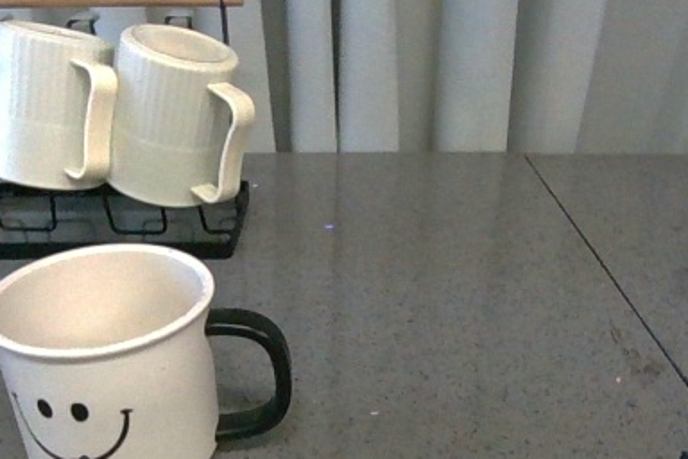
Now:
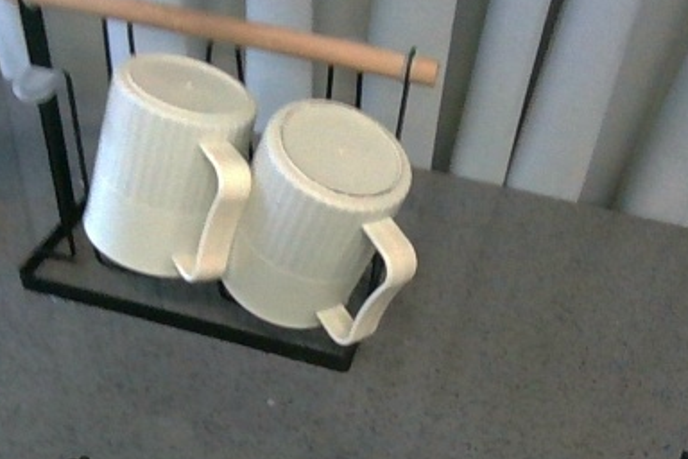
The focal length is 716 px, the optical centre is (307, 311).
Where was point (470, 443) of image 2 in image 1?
[340, 276]
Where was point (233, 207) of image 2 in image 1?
[106, 97]
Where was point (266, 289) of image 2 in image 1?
[145, 172]
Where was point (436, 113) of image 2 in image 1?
[268, 99]
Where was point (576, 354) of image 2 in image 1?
[414, 222]
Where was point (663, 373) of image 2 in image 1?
[485, 221]
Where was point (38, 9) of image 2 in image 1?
out of view
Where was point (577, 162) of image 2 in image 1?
[388, 116]
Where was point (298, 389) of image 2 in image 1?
hidden
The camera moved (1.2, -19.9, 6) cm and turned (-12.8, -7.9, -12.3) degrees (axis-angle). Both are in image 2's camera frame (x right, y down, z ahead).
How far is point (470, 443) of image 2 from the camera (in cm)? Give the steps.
Same point in image 1: (340, 276)
Lens distortion: small
With the camera's turn undone = (340, 276) rotated by (12.8, 7.9, 12.3) degrees = (468, 130)
Parallax in y = 130 - 443 = -313 px
Pixels from centre = 130 - 311 = -181 px
Depth = (focal length · move down - pixels from centre · move ahead) / parallax = (716 · (-19.9) - (-181) · 6) / (-313) = (-14248.4 - (-1086)) / (-313) = -13162.4 / (-313) = 42.1 cm
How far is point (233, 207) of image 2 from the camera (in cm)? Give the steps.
Same point in image 1: (106, 97)
Lens distortion: small
With the camera's turn undone = (106, 97) rotated by (12.8, 7.9, 12.3) degrees = (265, -116)
Parallax in y = -116 - 207 = -323 px
Pixels from centre = -116 - 311 = -427 px
Depth = (focal length · move down - pixels from centre · move ahead) / parallax = (716 · (-19.9) - (-427) · 6) / (-323) = (-14248.4 - (-2562)) / (-323) = -11686.4 / (-323) = 36.2 cm
